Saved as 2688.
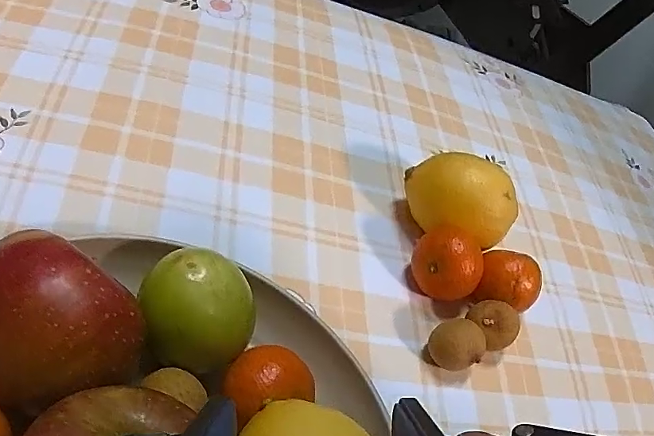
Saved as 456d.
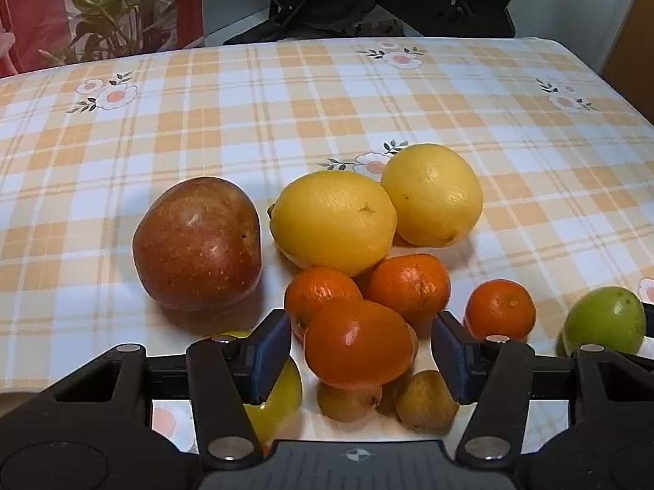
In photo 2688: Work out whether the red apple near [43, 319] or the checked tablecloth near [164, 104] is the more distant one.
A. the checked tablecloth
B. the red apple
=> A
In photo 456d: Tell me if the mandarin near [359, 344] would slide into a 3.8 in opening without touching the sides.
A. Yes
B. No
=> A
